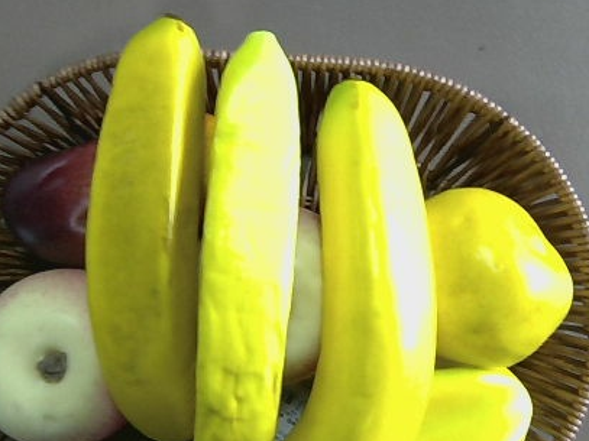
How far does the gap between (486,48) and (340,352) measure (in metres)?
0.181

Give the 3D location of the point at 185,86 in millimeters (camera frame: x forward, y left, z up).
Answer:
(263, 43, 53)

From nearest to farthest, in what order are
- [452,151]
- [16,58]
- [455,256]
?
1. [455,256]
2. [452,151]
3. [16,58]

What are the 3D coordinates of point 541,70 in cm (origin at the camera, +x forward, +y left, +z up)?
(33.7, -12.3, 7.5)

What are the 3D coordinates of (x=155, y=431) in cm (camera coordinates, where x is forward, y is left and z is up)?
(26.9, 5.6, -8.5)

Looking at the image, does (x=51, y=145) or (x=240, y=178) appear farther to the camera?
(x=51, y=145)

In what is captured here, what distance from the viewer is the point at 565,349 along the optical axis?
30.7cm

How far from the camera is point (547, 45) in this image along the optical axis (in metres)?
0.336

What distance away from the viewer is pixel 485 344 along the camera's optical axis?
0.270 metres

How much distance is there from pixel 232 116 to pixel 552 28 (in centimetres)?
18.1

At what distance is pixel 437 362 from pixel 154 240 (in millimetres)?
131

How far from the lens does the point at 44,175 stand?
295 millimetres

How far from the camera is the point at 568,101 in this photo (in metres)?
0.337

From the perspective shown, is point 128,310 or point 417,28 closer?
point 128,310

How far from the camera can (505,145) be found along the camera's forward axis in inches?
11.90

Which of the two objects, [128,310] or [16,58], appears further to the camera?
[16,58]

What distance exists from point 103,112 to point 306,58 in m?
0.102

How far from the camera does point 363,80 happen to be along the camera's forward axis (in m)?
0.300

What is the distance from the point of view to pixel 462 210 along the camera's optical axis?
27.8 cm

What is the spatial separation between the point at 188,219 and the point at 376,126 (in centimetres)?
8.3

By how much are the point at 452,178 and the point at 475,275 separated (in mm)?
78

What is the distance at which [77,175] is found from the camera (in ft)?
0.953

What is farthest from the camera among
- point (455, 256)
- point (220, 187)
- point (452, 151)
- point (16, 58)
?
point (16, 58)
